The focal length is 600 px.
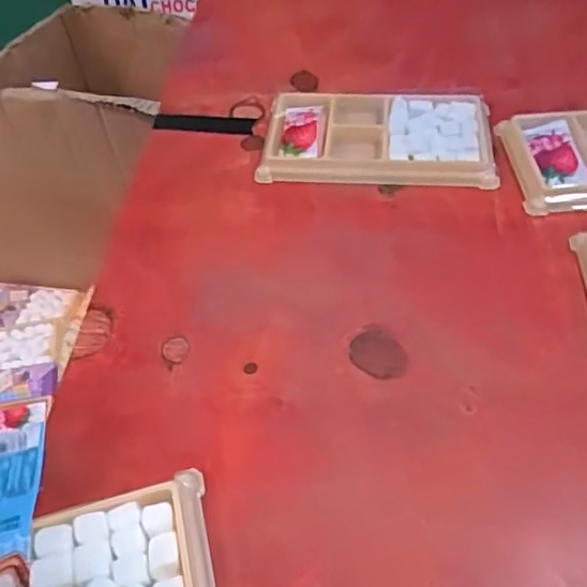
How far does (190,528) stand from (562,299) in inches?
7.76

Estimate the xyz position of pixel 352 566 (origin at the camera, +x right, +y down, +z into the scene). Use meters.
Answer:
(0.021, 0.098, 0.217)

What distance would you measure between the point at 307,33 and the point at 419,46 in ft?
0.284

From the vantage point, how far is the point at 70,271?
0.736 metres

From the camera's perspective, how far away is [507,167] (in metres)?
0.352

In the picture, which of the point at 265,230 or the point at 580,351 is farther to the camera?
the point at 265,230

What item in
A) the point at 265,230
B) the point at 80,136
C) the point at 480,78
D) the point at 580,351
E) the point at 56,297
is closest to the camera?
the point at 580,351

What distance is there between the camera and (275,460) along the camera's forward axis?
0.244 meters

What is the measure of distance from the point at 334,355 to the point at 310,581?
3.82 inches

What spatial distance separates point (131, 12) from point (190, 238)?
1.296 m

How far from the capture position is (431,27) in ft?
1.412

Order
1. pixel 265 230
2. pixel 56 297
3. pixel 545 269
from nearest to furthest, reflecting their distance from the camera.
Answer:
pixel 545 269 < pixel 265 230 < pixel 56 297

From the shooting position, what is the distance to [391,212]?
33.5 cm

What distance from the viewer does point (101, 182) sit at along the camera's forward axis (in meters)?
0.634

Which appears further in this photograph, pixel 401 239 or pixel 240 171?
pixel 240 171

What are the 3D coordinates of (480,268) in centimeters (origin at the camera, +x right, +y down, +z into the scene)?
(9.4, -1.3, 30.2)

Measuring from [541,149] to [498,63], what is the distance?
0.100m

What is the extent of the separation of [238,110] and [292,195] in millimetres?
97

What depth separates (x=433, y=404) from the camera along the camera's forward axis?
25.3 centimetres

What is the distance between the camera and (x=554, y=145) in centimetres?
34.9

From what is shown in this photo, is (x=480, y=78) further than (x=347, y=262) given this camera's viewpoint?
Yes

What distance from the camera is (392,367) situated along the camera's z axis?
0.872ft

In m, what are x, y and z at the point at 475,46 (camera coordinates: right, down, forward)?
(0.127, -0.173, 0.421)
